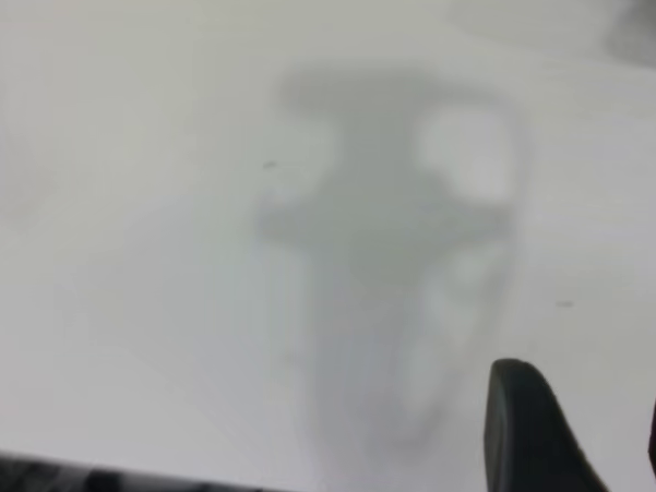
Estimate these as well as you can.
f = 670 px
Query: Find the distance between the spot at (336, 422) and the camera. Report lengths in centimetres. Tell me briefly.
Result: Looks like 47.7 centimeters.
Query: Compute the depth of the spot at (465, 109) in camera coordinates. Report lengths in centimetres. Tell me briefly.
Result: About 43.8 centimeters.
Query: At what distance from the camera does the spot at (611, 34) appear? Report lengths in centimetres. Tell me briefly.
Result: Around 42.1 centimeters.
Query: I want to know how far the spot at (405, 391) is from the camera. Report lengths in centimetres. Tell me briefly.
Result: Maybe 46.8 centimeters.
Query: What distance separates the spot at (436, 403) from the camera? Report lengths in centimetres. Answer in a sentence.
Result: The spot at (436, 403) sits about 46.7 centimeters away.
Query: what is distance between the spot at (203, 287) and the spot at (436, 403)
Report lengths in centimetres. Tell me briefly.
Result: Approximately 18.3 centimeters.
